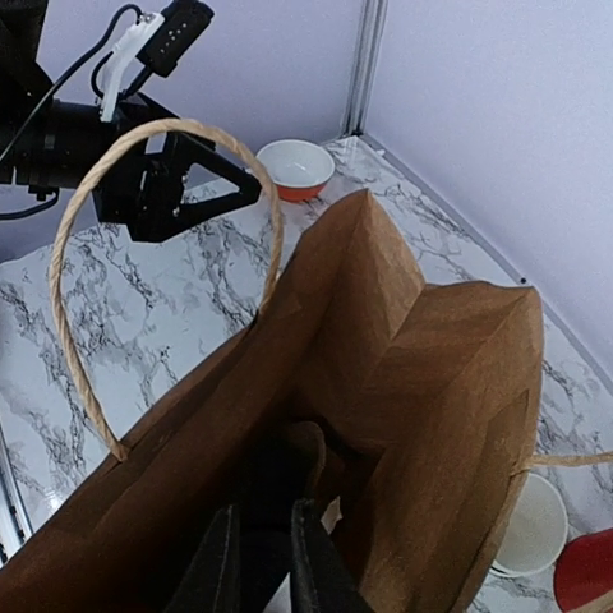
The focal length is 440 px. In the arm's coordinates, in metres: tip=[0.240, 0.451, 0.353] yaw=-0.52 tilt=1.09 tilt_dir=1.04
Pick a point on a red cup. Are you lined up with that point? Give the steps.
Red cup: at (595, 562)
Where the gripper would land if lowered vertically: (251, 571)
Error right in the image ≈ 0.336 m
Error up in the image ≈ -0.046 m, ignoring height (the point only appears above the landing spot because of the viewpoint)
Image right, in the arm's axes = (cos(yaw), sin(yaw)) = (cos(-0.52), sin(-0.52)) = (0.868, -0.497)
Image up, in the arm's axes = (-sin(yaw), cos(yaw)) = (0.497, 0.868)
Move = error right · image right + error up · image up = 0.336 · (0.868, -0.497) + (-0.046) · (0.497, 0.868) = (0.269, -0.207) m
Goal = tip + move = (0.240, 0.451) + (0.269, -0.207) = (0.509, 0.244) m
Distance to move = √(0.269² + (-0.207)²) = 0.339 m
Lined up (within 0.02 m)? 0.339 ≥ 0.02, so no
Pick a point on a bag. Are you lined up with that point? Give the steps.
Bag: at (416, 376)
Where the gripper would land if lowered vertically: (251, 571)
Error right in the image ≈ 0.098 m
Error up in the image ≈ 0.101 m
Image right, in the arm's axes = (cos(yaw), sin(yaw)) = (cos(-0.52), sin(-0.52)) = (0.868, -0.497)
Image up, in the arm's axes = (-sin(yaw), cos(yaw)) = (0.497, 0.868)
Move = error right · image right + error up · image up = 0.098 · (0.868, -0.497) + 0.101 · (0.497, 0.868) = (0.135, 0.039) m
Goal = tip + move = (0.240, 0.451) + (0.135, 0.039) = (0.375, 0.490) m
Distance to move = √(0.135² + 0.039²) = 0.141 m
Lined up (within 0.02 m)? 0.141 ≥ 0.02, so no
